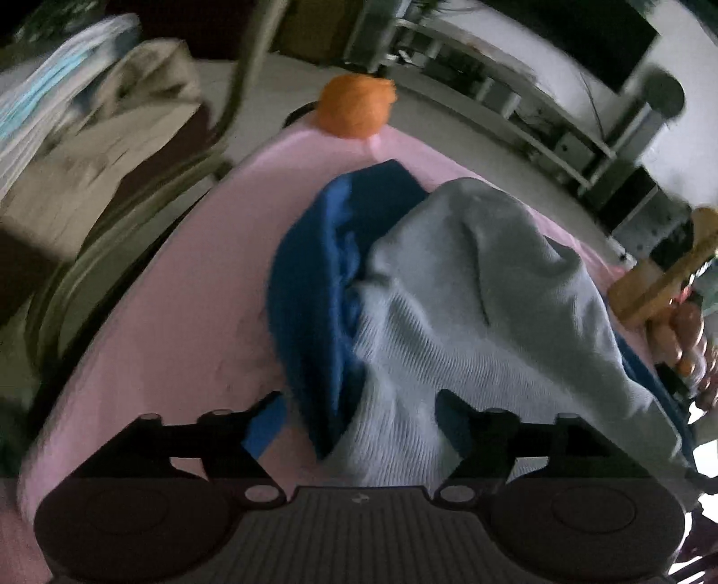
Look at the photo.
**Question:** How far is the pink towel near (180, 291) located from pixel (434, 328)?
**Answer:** around 19.0 centimeters

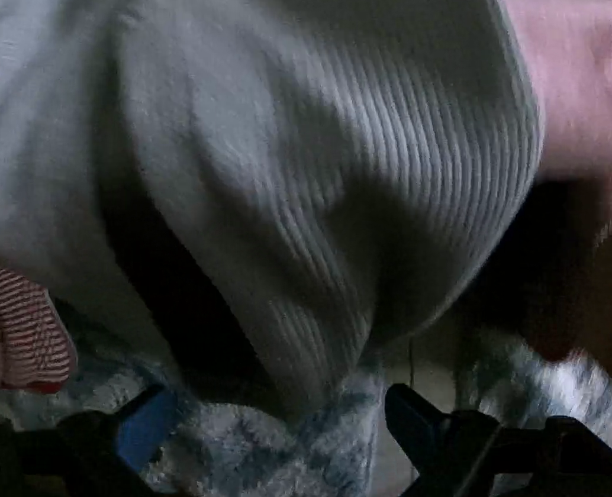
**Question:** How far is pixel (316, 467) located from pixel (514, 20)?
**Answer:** around 41.9 centimeters

